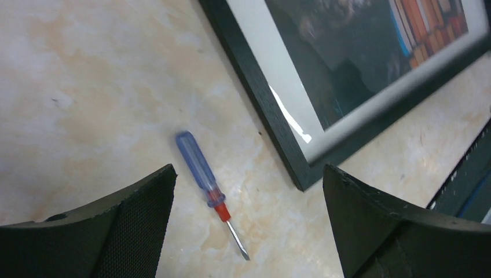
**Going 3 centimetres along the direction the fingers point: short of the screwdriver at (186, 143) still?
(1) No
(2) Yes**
2

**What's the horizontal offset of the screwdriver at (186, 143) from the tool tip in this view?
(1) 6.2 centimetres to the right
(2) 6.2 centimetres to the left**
2

